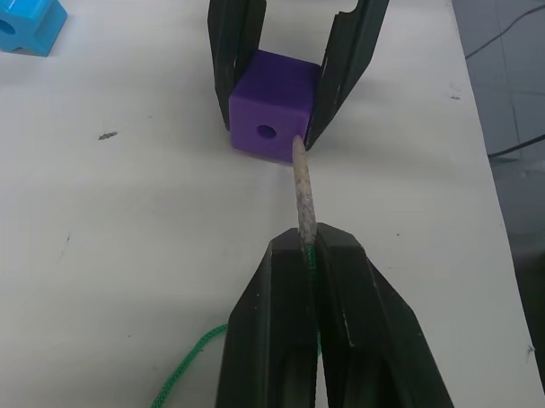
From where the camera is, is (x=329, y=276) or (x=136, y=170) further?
(x=136, y=170)

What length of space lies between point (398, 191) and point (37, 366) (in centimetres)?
14.7

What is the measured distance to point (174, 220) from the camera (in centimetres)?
14.0

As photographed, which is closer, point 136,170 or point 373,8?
point 373,8

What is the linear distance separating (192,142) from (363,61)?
7.8 centimetres

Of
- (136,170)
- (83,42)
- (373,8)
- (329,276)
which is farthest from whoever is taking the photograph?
(83,42)

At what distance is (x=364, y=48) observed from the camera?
4.65 inches

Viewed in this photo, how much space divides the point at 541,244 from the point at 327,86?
0.242 meters

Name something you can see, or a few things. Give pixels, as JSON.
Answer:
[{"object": "lace", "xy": [176, 374]}]

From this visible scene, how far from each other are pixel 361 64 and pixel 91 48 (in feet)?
0.454

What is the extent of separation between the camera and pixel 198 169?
0.150 meters

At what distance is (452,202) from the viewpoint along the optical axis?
0.481ft

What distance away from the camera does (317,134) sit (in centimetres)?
13.7

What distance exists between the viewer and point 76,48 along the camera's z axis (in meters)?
0.179

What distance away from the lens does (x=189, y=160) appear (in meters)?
0.152

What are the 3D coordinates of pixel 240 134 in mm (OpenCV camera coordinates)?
(-13, -27, 141)

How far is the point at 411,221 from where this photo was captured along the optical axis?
14.2 cm

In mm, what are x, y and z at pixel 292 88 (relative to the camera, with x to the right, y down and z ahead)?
(7, -42, 130)
